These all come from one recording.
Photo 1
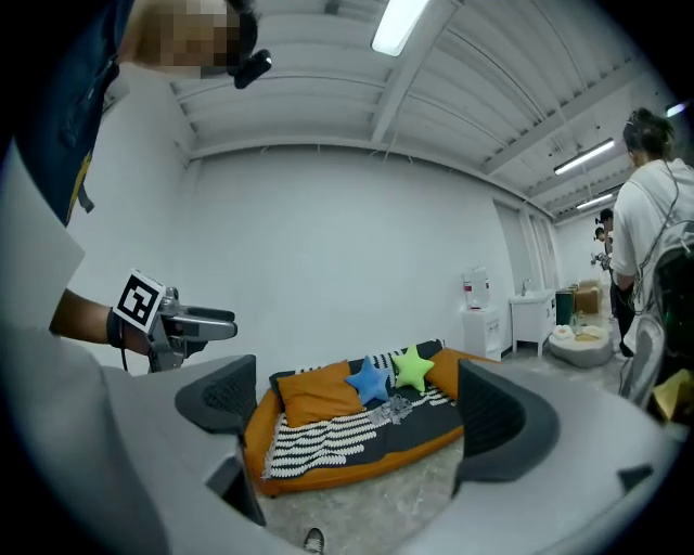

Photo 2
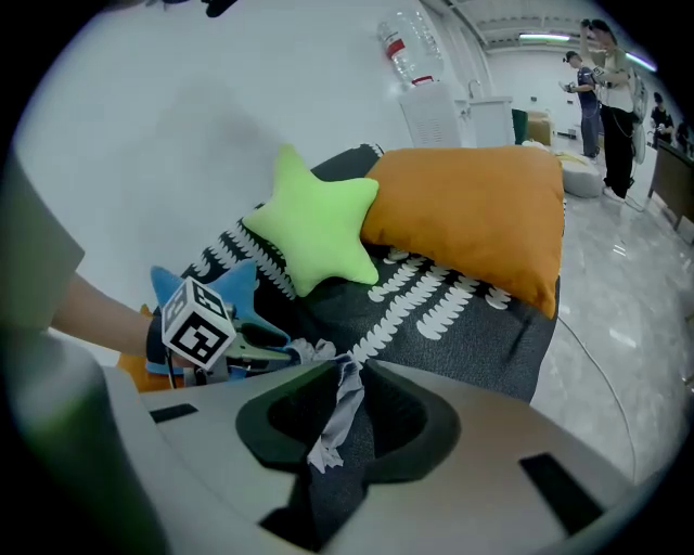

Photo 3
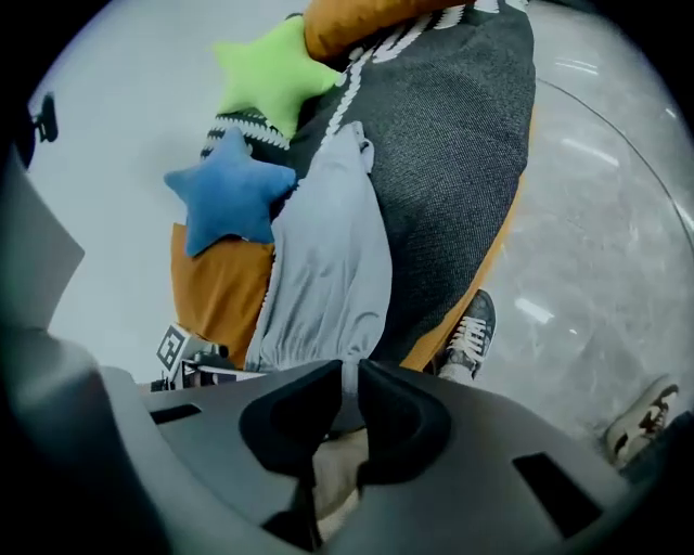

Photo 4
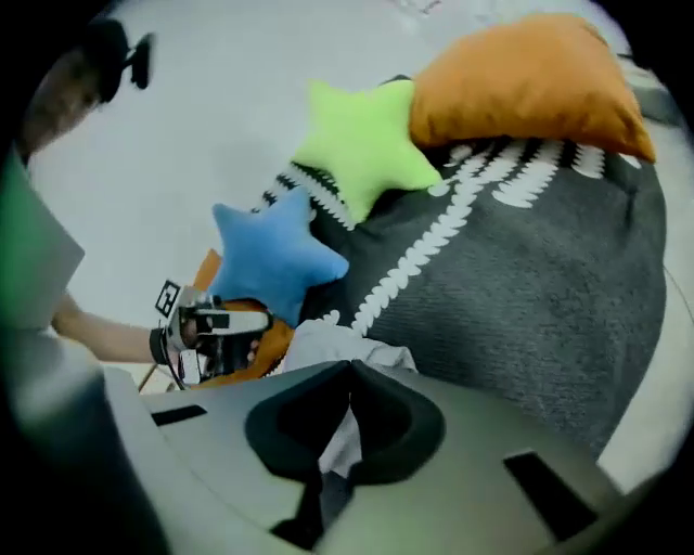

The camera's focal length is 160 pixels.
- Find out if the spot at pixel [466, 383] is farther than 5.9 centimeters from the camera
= Yes
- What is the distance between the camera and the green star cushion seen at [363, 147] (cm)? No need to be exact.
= 28
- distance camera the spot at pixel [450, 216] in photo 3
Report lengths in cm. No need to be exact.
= 12
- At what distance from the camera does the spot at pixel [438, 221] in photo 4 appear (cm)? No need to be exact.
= 22
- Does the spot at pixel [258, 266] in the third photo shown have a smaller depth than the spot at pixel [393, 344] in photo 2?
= No
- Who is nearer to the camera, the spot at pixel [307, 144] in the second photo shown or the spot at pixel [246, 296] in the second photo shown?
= spot at pixel [246, 296] in the second photo shown
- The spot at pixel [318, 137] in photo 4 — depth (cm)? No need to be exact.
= 30
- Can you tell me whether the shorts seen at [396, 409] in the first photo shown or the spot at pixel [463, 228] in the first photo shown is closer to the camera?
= shorts seen at [396, 409] in the first photo shown
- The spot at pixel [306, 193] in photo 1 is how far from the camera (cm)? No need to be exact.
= 146
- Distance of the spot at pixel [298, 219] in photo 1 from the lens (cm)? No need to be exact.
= 140
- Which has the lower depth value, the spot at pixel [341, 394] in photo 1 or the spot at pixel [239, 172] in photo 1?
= spot at pixel [341, 394] in photo 1
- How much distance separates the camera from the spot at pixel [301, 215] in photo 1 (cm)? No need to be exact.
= 141
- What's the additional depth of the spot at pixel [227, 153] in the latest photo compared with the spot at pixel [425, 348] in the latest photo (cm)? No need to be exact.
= 23
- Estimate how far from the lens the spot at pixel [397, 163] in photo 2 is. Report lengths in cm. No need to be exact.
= 35
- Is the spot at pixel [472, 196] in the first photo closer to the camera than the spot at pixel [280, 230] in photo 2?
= No
